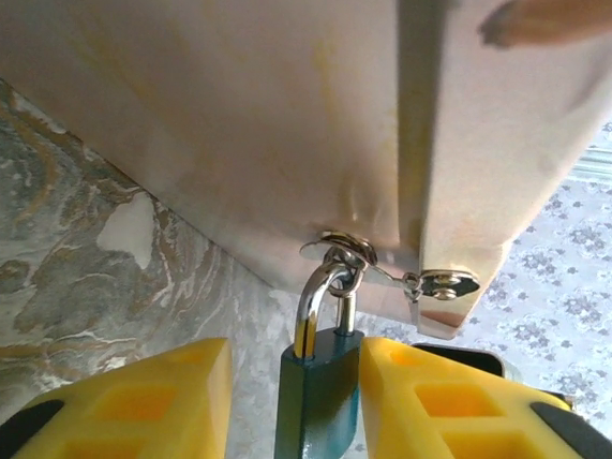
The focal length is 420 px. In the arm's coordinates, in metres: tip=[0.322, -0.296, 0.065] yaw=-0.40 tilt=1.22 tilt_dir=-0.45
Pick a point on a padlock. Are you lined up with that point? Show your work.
Padlock: pixel (318, 373)
Where the gripper would land if lowered vertically: (117, 307)
Offset right in the image: about -0.007 m (as if seen from straight overhead; perspective puts the point's pixel right of the landing spot)
Offset up in the image: about 0.007 m (as if seen from straight overhead; perspective puts the point's pixel below the landing spot)
Image right, in the arm's axes = (cos(yaw), sin(yaw)) = (cos(-0.40), sin(-0.40)) = (0.921, -0.389)
Image up, in the arm's axes = (-sin(yaw), cos(yaw)) = (0.389, 0.921)
Move = offset right * image right + offset up * image up = -0.007 * (0.921, -0.389) + 0.007 * (0.389, 0.921) = (-0.004, 0.009) m
Target = tip + move = (0.322, -0.296) + (-0.004, 0.009) = (0.318, -0.287) m
Length of the move = sqrt((-0.004)^2 + 0.009^2) = 0.010 m
Lined up (within 0.02 m)? 0.010 < 0.02, so yes
